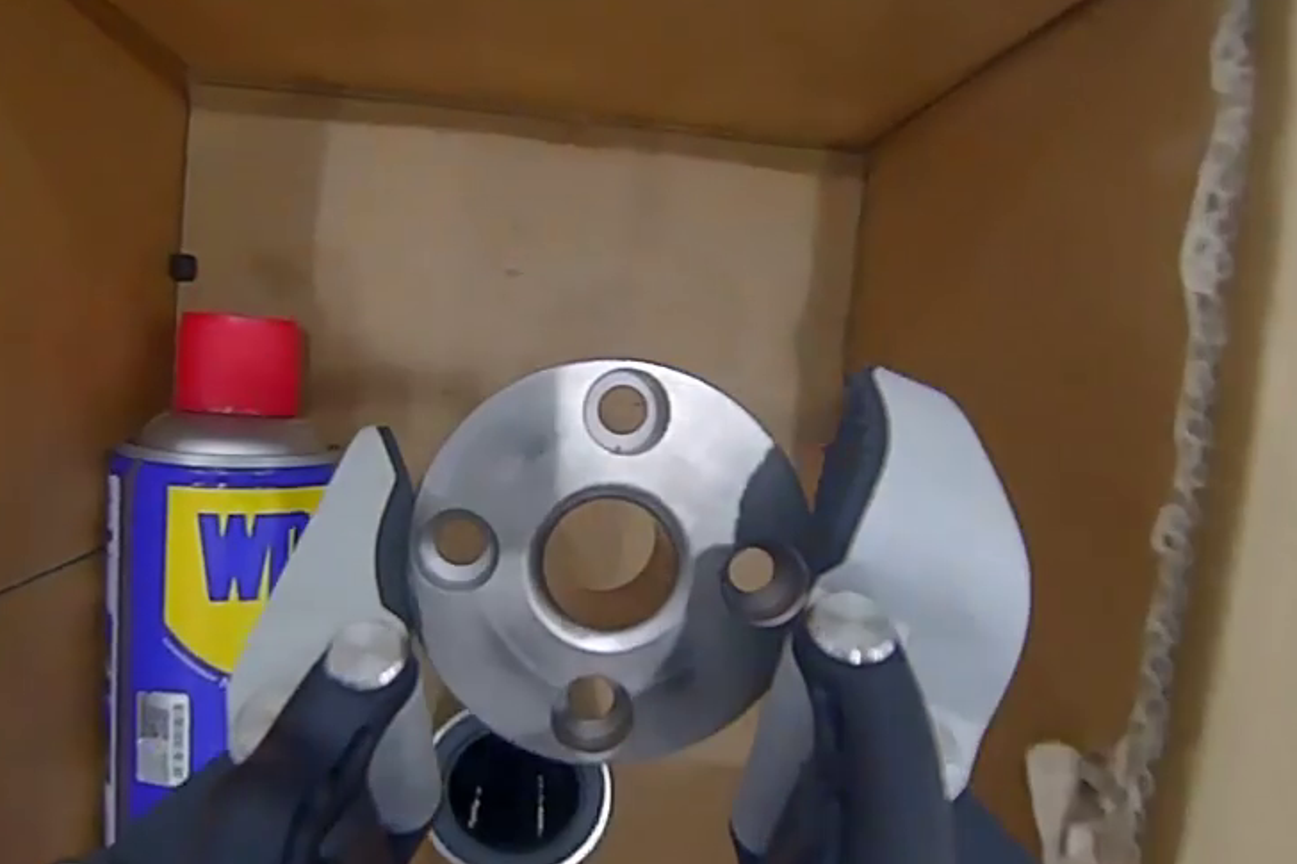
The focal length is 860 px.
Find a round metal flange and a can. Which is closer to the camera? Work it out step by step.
Round metal flange: at (569, 684), depth ≈ 11.4 cm
Can: at (212, 494), depth ≈ 21.5 cm
Comparison: 11.4 < 21.5
Closer to the camera: round metal flange
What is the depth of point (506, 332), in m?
0.275
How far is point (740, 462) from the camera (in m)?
0.112
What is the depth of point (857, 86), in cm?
21.6
